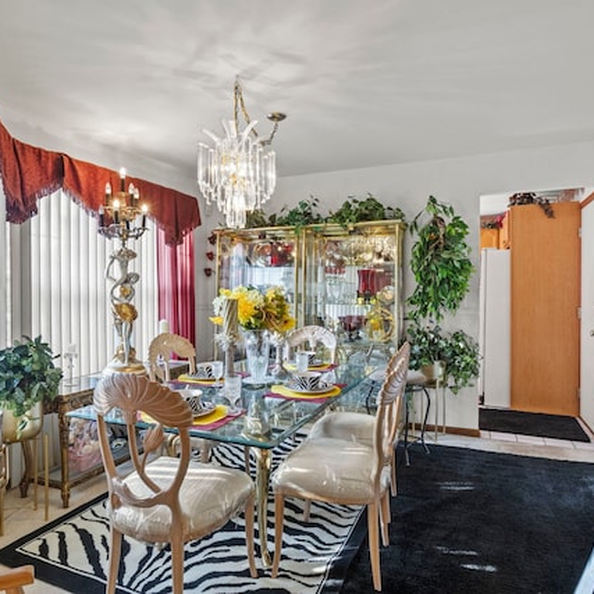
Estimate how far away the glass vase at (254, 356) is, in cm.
251.6
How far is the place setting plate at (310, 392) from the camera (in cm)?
230.5
